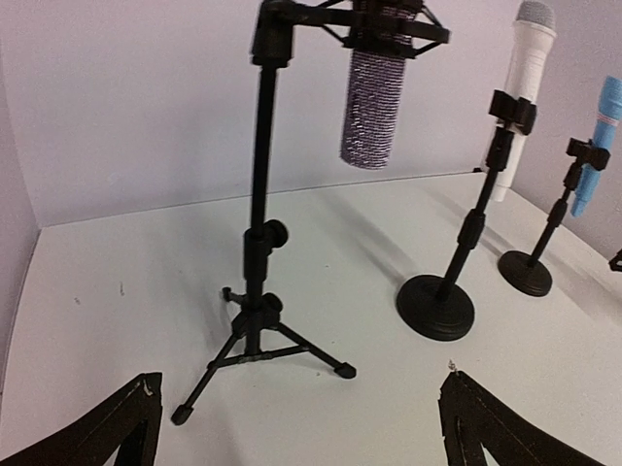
How far must the arm move sideways so the gripper is aligned with the white microphone in m?
Right 0.234m

depth from camera for the white microphone
Answer in m.
0.230m

gap between jaw tips and the round-base stand located at (439, 320) in m?
0.328m

I want to point straight at the white microphone. In my camera view, up or down?
Up

